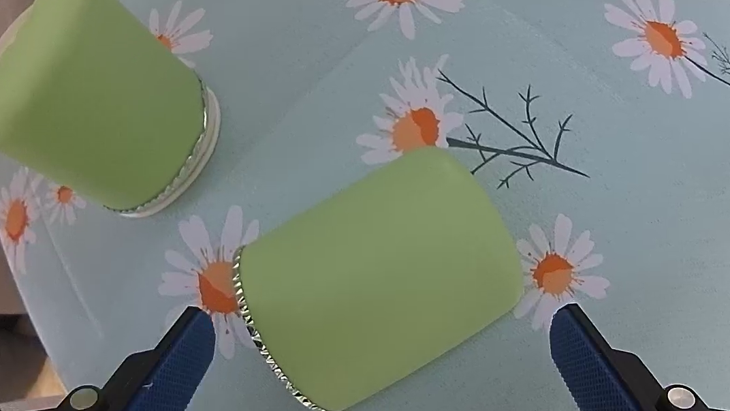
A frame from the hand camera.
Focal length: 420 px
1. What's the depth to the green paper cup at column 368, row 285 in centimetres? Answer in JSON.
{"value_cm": 12.1}
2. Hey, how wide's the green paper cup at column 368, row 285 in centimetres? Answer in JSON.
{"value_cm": 8.3}
